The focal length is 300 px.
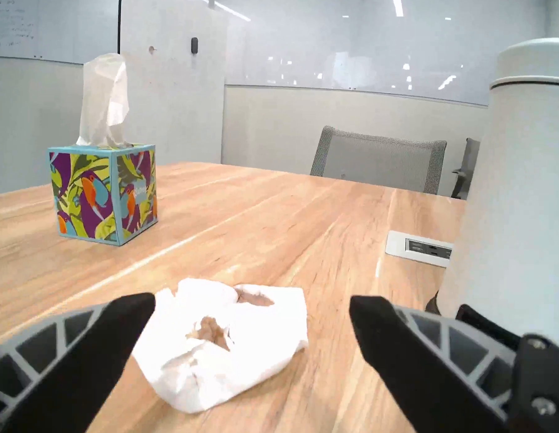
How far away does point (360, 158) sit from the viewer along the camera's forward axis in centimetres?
113.7

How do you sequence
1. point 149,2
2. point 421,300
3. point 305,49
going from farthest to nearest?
point 305,49 → point 149,2 → point 421,300

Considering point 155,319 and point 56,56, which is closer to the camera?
point 155,319

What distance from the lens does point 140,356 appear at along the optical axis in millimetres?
176

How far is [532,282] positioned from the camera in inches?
7.92

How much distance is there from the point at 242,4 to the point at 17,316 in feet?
10.959

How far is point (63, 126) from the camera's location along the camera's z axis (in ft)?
5.812

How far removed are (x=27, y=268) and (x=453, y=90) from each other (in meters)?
2.842

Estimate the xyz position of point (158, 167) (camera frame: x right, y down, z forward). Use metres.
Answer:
(-0.402, -0.166, 0.973)

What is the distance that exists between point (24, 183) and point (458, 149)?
3163mm

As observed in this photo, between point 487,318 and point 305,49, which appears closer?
point 487,318

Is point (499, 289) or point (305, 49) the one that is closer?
point (499, 289)

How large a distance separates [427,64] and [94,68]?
2.685 metres

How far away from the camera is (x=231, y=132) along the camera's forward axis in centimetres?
315.5

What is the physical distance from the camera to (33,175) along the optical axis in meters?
1.650

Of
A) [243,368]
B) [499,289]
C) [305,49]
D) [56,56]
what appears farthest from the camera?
[305,49]

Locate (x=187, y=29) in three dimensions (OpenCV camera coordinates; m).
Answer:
(-0.718, -1.507, 2.242)

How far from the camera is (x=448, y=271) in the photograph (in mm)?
294

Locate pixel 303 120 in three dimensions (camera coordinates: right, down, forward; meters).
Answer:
(0.237, -0.914, 2.837)

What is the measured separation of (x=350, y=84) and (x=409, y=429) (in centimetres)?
280.2

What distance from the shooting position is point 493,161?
239 mm

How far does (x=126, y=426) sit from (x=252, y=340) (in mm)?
107

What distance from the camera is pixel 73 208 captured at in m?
0.379
